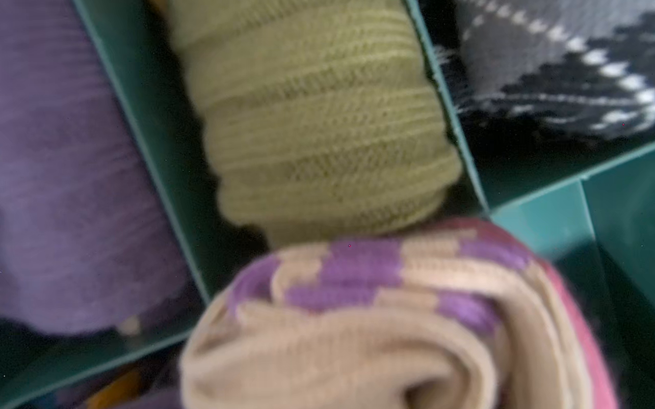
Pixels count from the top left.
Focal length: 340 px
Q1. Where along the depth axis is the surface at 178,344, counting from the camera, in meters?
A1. 0.082 m

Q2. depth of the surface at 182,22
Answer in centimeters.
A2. 5.8 cm

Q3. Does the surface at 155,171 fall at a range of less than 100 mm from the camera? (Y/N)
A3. Y

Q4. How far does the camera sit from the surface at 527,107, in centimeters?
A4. 5.8 cm

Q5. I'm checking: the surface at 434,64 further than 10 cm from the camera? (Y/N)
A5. N

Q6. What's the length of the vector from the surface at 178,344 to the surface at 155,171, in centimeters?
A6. 3.8 cm

